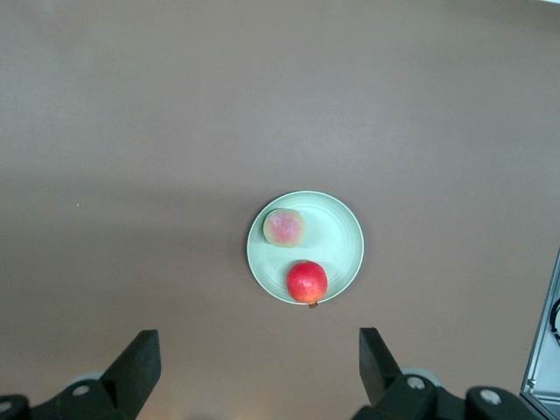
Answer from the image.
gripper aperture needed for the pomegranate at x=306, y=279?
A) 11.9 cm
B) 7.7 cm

B

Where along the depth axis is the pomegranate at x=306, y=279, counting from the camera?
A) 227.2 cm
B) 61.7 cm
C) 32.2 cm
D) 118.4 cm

B

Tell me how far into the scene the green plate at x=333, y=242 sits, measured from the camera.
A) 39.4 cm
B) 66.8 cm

B

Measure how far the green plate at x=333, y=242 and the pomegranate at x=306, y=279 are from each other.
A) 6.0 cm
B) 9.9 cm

B

